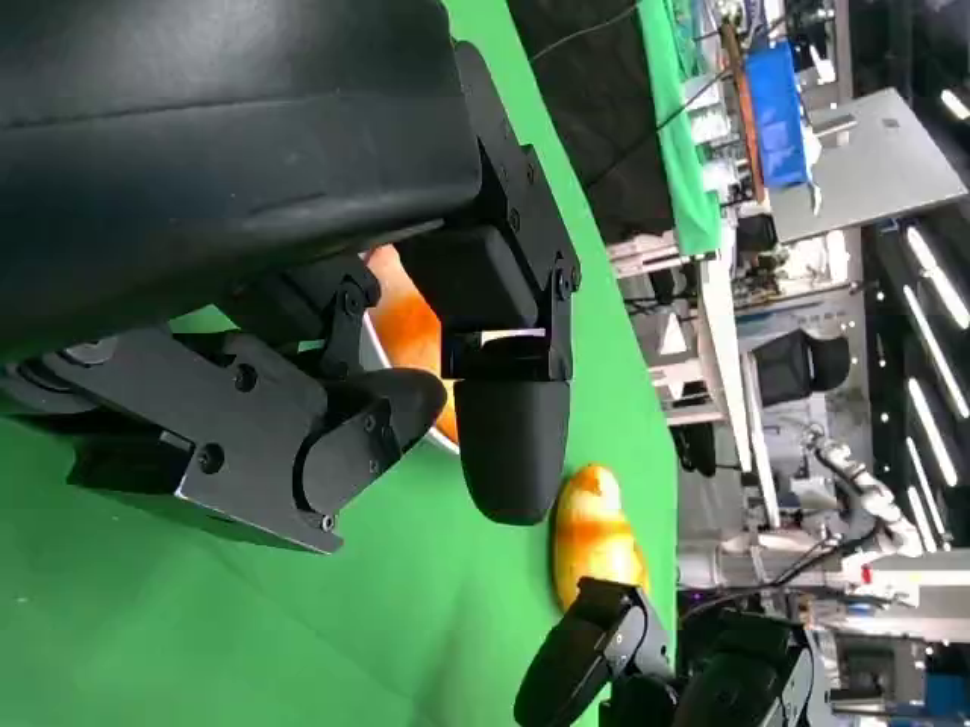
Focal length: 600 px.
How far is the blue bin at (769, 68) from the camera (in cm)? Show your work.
Actual size ≈ 23.5 cm
Edges: (766, 48), (789, 186)
Apparent size = √((789 - 766)² + (186 - 48)²) = 140 px
Distance from the camera = focal length · actual size / apparent size = 600 · 23.5 / 140 = 100.7 cm
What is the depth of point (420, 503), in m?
0.263
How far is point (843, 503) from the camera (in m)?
2.273
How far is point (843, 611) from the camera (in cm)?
291.6
